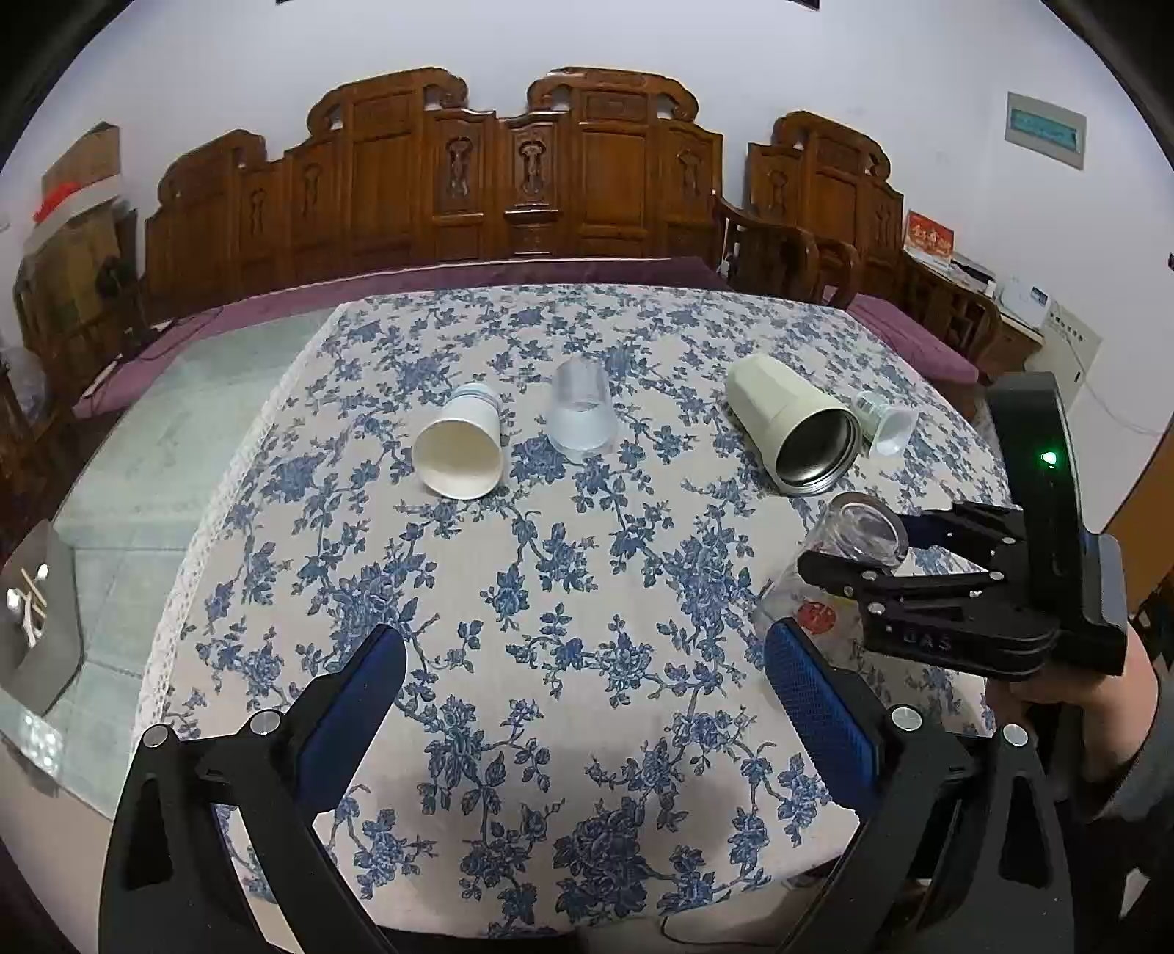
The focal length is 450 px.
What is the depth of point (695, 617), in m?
0.283
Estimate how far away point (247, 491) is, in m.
0.334
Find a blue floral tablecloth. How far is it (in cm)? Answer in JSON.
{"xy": [588, 588], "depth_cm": 29.6}
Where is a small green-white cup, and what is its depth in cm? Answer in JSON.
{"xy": [888, 430], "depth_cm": 40.8}
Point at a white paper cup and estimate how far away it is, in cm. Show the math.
Pixel: (459, 452)
Edges: (436, 419), (503, 476)
Apparent size = sqrt((503 - 436)**2 + (476 - 419)**2) = 88 px
True size ~ 6.6 cm
Depth = focal length * true size / apparent size = 450 * 6.6 / 88 = 33.8 cm
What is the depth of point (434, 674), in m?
0.243
